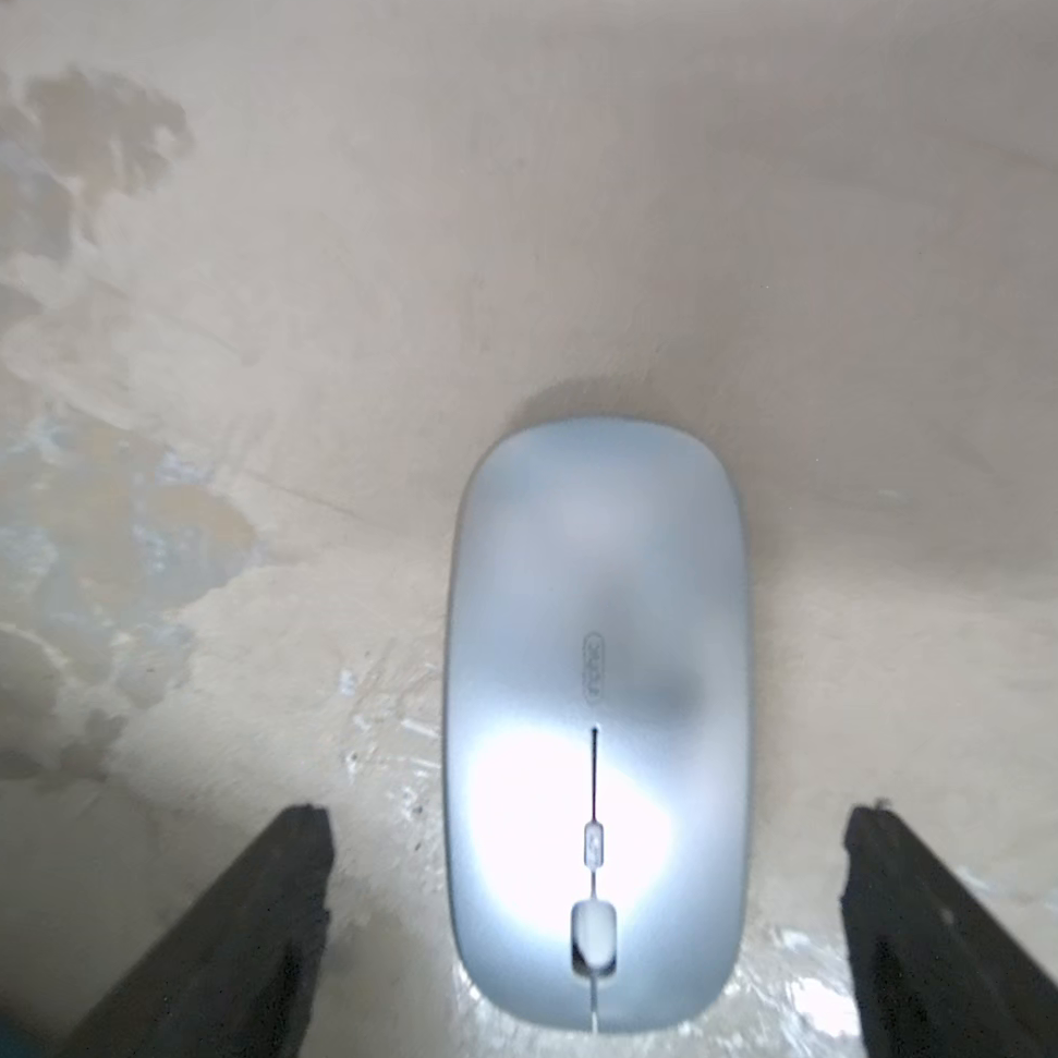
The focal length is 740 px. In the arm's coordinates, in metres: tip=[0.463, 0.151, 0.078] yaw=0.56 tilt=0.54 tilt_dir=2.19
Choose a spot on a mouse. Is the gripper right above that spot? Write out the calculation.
Mouse: at (595, 769)
Going straight down, the gripper lands at: (600, 754)
Error right in the picture ≈ 0.000 m
Error up in the picture ≈ -0.002 m
Picture right, in the arm's axes = (cos(yaw), sin(yaw)) = (cos(0.56), sin(0.56)) = (0.847, 0.531)
Picture up, in the arm's axes = (-sin(yaw), cos(yaw)) = (-0.531, 0.847)
Move = error right × picture right + error up × picture up = 0.000 × (0.847, 0.531) + (-0.002) × (-0.531, 0.847) = (0.001, -0.002) m
New position = tip + move = (0.463, 0.151) + (0.001, -0.002) = (0.464, 0.149) m
Distance to move = √(0.001² + (-0.002)²) = 0.002 m
Lined up (within 0.02 m)? 0.002 < 0.02, so yes
